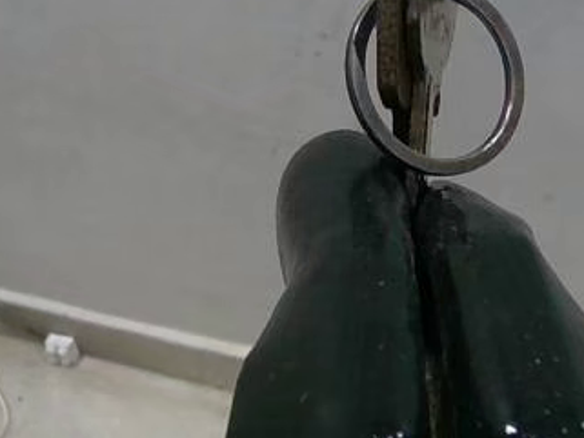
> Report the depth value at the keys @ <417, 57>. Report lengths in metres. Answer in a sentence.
Along the camera's viewing axis, the keys @ <417, 57> is 0.082 metres out.
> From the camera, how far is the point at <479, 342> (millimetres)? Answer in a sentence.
Relative to the camera, the point at <479, 342> sits at a depth of 62 millimetres.
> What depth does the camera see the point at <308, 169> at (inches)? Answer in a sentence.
From the viewpoint of this photo, the point at <308, 169> is 3.5 inches away.
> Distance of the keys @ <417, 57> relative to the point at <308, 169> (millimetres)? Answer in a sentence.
The distance from the point at <308, 169> to the keys @ <417, 57> is 19 millimetres.
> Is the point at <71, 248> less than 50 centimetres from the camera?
nope
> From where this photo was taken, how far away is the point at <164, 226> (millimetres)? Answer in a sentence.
From where the picture was taken, the point at <164, 226> is about 791 millimetres away.
